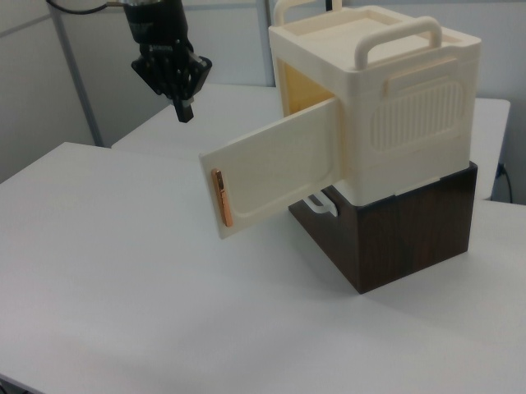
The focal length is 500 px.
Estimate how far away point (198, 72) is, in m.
0.665
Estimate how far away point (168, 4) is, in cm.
62.4
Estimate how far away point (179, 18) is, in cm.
64.3
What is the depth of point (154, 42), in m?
0.641
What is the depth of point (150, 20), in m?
0.626
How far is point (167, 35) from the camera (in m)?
0.640
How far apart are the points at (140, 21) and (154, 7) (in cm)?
2.6
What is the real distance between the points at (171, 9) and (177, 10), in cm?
1.0
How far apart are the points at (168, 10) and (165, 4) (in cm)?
0.7
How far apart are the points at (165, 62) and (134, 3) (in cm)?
8.4
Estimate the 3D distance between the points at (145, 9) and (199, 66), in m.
0.094
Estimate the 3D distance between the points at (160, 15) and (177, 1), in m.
0.031
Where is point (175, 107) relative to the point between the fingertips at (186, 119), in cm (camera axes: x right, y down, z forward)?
-1.4, -1.5, -1.9
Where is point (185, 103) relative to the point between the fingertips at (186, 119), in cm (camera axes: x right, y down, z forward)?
0.2, -1.8, -2.8
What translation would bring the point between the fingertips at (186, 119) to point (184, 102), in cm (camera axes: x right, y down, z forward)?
0.1, -2.0, -2.9
